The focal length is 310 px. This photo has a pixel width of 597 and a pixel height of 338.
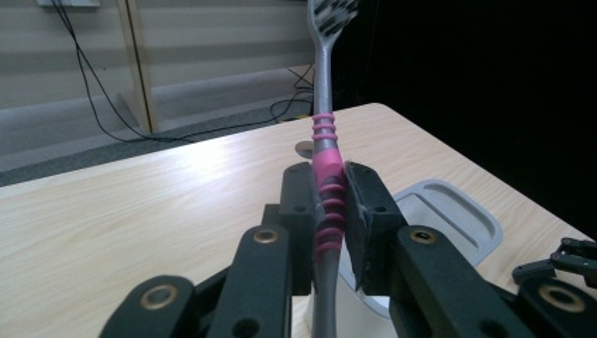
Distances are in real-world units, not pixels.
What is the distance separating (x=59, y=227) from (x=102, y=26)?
112.9 cm

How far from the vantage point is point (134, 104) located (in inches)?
57.68

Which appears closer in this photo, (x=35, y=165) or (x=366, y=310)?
(x=366, y=310)

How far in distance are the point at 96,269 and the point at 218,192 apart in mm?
149

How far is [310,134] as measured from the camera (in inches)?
20.45

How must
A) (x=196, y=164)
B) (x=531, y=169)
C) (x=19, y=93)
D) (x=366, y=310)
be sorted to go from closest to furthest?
(x=366, y=310) → (x=196, y=164) → (x=531, y=169) → (x=19, y=93)

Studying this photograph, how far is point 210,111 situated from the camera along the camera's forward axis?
5.861 feet

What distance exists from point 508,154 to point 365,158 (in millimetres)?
792

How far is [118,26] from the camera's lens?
3.845ft

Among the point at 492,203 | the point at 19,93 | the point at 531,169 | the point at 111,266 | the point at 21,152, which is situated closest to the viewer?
the point at 111,266

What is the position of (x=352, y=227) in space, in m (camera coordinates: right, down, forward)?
(0.016, 0.017, 0.089)

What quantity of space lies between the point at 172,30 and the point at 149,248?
4.179 ft

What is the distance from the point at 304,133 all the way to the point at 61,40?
43.23 inches

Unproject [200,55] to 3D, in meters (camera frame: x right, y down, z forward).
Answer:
(-0.471, -0.546, 1.462)

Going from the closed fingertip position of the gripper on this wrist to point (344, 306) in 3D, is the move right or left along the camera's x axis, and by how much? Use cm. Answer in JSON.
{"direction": "right", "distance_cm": 2.1}

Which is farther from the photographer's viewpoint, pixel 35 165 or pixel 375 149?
pixel 35 165

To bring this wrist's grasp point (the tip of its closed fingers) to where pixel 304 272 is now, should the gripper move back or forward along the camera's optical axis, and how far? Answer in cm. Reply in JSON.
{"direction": "back", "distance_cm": 3.4}

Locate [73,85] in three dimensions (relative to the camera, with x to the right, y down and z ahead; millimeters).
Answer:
(-881, -330, 1187)

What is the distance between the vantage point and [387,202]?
0.269 ft

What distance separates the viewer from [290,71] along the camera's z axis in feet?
6.98

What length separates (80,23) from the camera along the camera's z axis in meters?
1.09

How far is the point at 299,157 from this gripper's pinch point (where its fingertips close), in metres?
0.35

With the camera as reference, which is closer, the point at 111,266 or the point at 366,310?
the point at 366,310

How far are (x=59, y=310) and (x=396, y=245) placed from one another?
1.001 ft

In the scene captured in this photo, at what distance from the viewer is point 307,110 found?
2.02 m

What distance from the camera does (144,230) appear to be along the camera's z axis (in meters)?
0.33

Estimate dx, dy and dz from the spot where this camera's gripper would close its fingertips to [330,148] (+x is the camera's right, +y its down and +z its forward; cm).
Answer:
(0.3, -1.6, 0.9)
